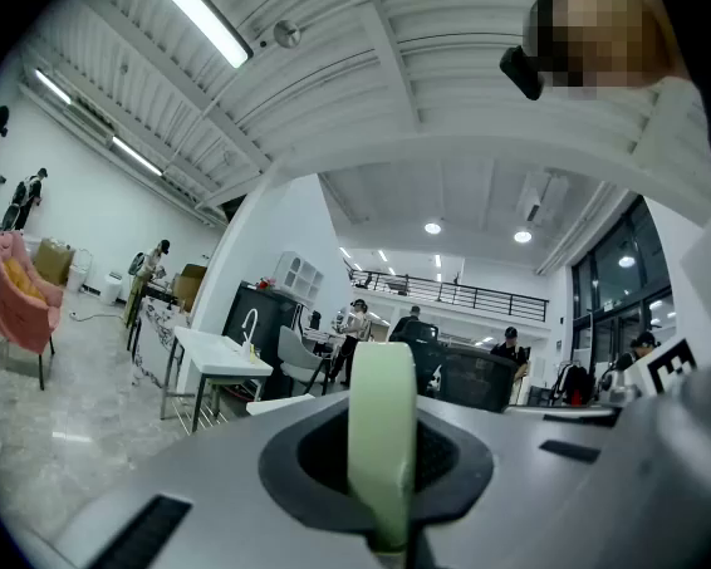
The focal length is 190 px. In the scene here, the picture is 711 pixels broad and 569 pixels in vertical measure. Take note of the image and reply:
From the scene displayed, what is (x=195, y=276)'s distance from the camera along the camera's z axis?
2087 millimetres

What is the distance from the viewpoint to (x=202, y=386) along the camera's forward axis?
75.6 centimetres

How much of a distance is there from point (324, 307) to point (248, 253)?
2742 millimetres

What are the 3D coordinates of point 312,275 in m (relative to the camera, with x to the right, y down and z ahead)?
(-0.835, -0.173, 3.620)

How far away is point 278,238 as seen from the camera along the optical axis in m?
3.049

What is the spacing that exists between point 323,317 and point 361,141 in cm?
362.8

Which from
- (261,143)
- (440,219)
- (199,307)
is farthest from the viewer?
(440,219)

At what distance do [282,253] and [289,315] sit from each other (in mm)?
1743

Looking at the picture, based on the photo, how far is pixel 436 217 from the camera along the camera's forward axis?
6.197 meters

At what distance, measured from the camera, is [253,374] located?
1029 mm

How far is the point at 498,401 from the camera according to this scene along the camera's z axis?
31.02 inches

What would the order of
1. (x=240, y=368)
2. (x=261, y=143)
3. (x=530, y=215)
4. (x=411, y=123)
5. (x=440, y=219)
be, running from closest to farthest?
1. (x=240, y=368)
2. (x=411, y=123)
3. (x=261, y=143)
4. (x=530, y=215)
5. (x=440, y=219)

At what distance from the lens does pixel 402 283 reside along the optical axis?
7075 mm

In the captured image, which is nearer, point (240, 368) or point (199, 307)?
point (240, 368)

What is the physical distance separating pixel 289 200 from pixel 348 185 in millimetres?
3868

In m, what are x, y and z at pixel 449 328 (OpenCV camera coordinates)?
(3.137, 1.462, 5.810)

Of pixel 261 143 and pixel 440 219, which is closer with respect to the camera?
pixel 261 143

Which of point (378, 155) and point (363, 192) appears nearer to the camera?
point (378, 155)

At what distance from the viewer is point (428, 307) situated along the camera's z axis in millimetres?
6083

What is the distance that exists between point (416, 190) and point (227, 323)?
6008mm

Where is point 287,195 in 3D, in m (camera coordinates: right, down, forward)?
(-1.165, -1.517, 3.007)

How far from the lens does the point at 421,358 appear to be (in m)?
1.484

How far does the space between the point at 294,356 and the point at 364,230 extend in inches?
278.47
